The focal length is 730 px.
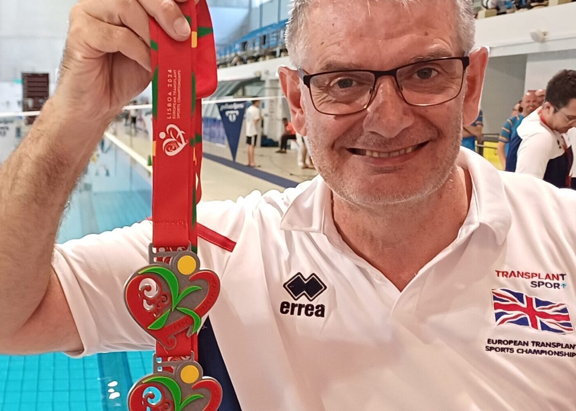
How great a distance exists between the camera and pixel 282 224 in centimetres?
129

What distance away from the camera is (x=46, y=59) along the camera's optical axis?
32.5 meters

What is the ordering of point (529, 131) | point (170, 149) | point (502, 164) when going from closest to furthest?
point (170, 149) < point (529, 131) < point (502, 164)

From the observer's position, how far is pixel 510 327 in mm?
1121

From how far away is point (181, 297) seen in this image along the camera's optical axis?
0.98 m

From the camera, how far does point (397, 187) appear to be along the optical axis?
115 centimetres

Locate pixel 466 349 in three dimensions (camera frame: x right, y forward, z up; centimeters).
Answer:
(28, 113, -23)

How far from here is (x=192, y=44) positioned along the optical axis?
3.16 ft

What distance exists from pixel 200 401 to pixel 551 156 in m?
3.49

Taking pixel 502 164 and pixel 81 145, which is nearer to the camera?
pixel 81 145

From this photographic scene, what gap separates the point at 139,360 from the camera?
4.80m

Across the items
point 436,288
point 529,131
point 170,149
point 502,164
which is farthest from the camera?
point 502,164

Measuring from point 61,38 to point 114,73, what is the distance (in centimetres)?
3289

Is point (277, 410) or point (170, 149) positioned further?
point (277, 410)

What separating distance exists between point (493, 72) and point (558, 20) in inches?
130

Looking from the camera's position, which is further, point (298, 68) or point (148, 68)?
point (298, 68)

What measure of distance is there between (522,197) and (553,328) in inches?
10.1

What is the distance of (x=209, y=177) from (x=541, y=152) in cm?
945

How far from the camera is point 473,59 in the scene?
47.2 inches

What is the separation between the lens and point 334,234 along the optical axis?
1.26m

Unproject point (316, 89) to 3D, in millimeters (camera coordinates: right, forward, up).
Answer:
(46, 1160, 182)

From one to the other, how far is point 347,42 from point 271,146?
21.5 meters

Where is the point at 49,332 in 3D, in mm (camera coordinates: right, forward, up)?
(-373, 1184, -200)
